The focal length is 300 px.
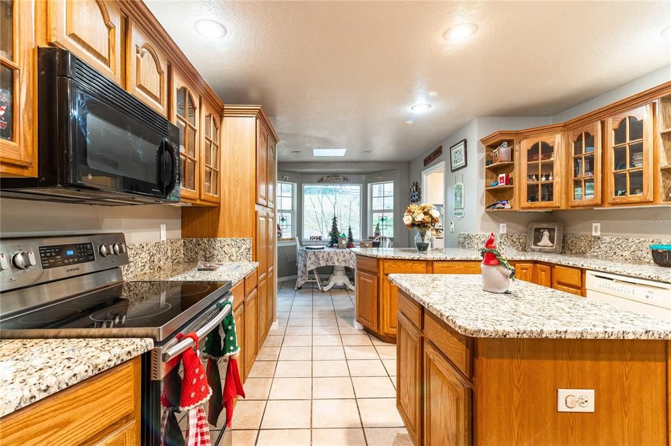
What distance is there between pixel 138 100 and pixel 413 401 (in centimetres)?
193

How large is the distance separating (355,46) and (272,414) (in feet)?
8.38

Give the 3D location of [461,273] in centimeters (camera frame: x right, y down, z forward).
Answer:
(126, 50, 301)

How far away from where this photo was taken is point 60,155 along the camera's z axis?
3.10ft

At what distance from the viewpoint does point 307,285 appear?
19.3ft

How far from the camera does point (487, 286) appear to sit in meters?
1.43

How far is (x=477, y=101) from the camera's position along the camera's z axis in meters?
3.12

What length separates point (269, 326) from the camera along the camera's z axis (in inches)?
132

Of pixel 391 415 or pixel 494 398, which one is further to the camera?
pixel 391 415

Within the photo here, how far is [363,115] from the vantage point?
139 inches

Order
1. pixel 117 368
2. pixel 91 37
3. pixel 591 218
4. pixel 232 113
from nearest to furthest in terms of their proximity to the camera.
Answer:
pixel 117 368 → pixel 91 37 → pixel 232 113 → pixel 591 218

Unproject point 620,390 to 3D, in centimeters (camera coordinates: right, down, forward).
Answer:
(89, 52, 94)

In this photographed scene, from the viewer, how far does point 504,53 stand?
2.21 meters

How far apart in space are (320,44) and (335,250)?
360cm

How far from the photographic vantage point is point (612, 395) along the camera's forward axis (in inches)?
37.0

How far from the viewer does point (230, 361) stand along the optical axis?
4.83 feet

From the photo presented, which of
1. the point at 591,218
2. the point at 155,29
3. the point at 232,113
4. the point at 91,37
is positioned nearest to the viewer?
the point at 91,37

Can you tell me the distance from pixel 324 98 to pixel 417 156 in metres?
3.13

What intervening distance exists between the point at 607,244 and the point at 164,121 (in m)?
3.81

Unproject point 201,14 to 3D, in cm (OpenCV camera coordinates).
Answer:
(-80, -125, 180)

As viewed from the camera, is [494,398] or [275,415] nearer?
[494,398]

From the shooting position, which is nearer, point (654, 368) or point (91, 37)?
point (654, 368)

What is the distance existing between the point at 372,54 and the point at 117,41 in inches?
63.1
